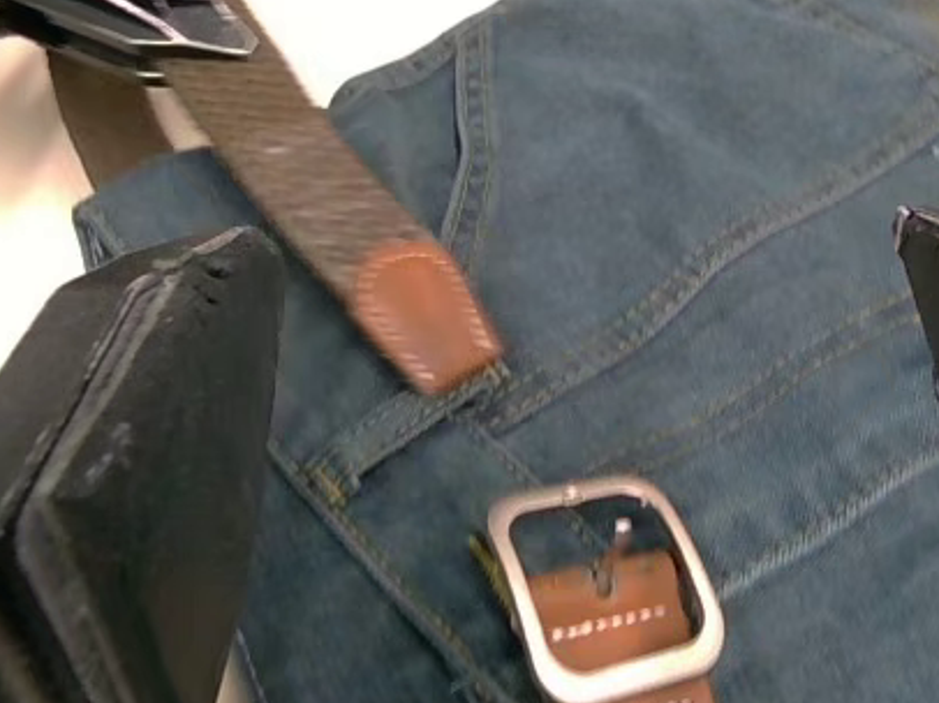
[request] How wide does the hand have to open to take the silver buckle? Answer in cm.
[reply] 3.6
